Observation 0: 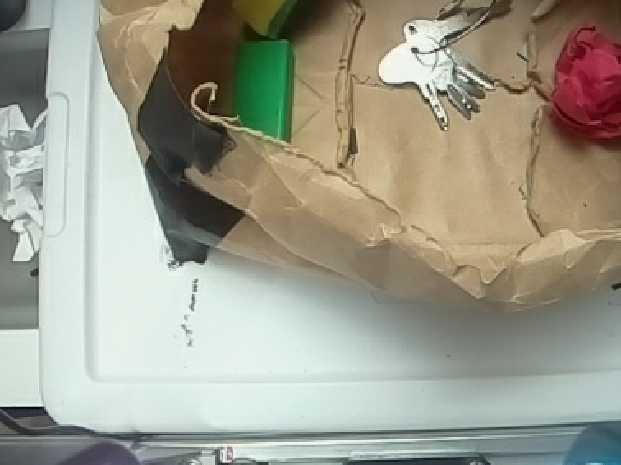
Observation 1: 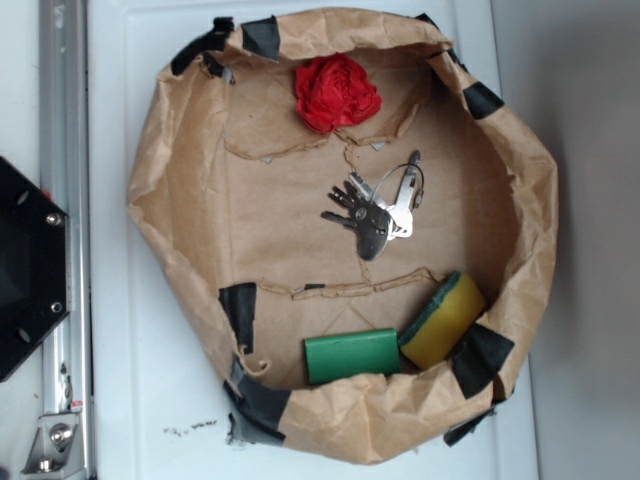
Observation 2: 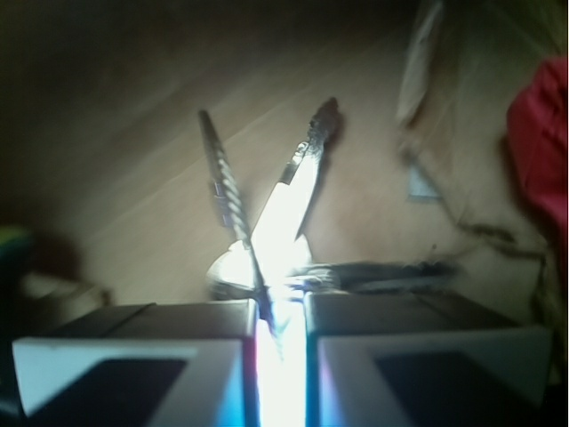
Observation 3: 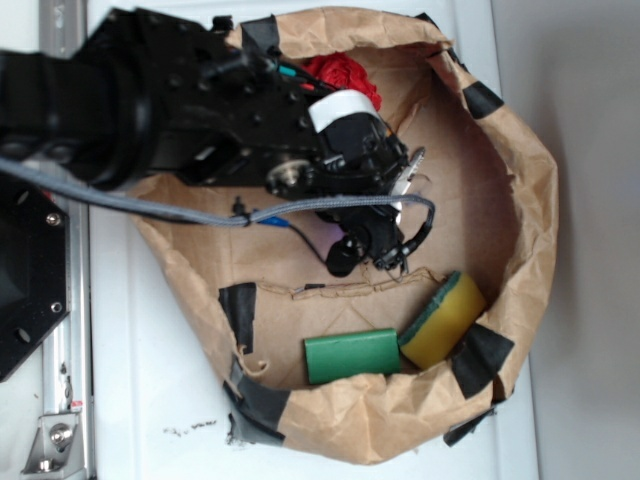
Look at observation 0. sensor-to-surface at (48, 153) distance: 31.2 cm
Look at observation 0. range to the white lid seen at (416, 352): 27.5 cm
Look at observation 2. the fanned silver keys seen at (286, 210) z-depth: 7.9 cm
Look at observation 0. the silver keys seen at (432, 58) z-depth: 30.2 cm
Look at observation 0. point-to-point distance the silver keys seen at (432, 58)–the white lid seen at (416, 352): 16.0 cm
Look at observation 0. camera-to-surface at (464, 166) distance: 29.3 cm
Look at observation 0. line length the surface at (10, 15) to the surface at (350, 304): 26.3 cm
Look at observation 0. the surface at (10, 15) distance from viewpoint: 32.7 cm
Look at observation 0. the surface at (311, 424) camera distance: 27.3 cm
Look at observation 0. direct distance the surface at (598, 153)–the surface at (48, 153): 30.4 cm
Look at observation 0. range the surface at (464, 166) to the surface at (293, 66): 10.7 cm
